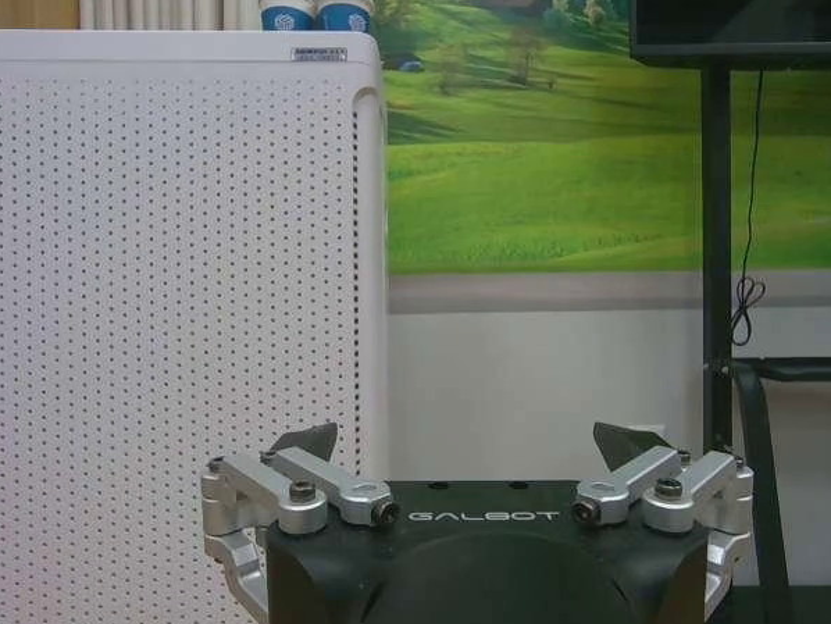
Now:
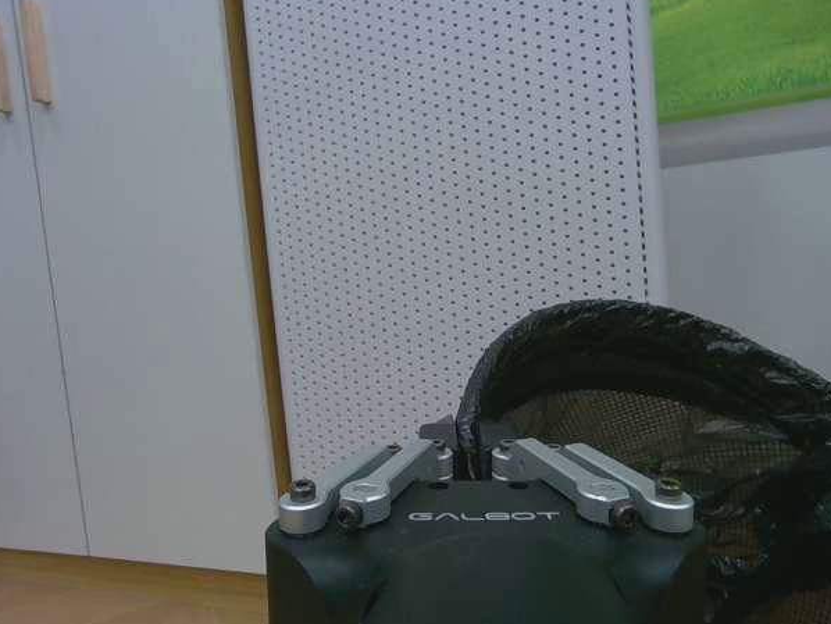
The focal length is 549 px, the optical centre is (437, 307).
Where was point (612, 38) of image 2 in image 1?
[339, 248]
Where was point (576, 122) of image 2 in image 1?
[302, 320]
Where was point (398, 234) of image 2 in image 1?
[110, 406]
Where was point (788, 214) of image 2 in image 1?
[511, 365]
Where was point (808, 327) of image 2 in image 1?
[522, 462]
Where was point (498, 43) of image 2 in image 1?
[233, 232]
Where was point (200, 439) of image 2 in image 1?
out of view
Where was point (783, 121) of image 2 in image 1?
[510, 286]
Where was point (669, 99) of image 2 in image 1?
[421, 252]
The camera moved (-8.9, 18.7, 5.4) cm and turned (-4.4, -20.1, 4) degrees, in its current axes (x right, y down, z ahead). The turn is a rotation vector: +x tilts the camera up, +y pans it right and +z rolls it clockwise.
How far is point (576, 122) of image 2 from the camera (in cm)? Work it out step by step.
Same point in image 1: (302, 320)
Lens distortion: small
With the camera's turn undone = (302, 320) rotated by (4.4, 20.1, -4) degrees = (497, 280)
Disparity in y = 280 − 122 = 158 px
Pixels from centre = 280 − 307 = -27 px
Depth = (focal length × move down − pixels from centre × move ahead) ÷ disparity = (549 × 18.7 − (-27) × 5.4) ÷ 158 = (10266.3 − (-145.8)) ÷ 158 = 10412.1 ÷ 158 = 65.9 cm
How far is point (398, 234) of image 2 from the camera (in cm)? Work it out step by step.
Same point in image 1: (110, 406)
Lens distortion: small
With the camera's turn undone = (110, 406) rotated by (4.4, 20.1, -4) degrees = (340, 366)
Disparity in y = 366 − 234 = 132 px
Pixels from centre = 366 − 307 = 59 px
Depth = (focal length × move down − pixels from centre × move ahead) ÷ disparity = (549 × 18.7 − 59 × 5.4) ÷ 132 = (10266.3 − 318.6) ÷ 132 = 9947.7 ÷ 132 = 75.4 cm
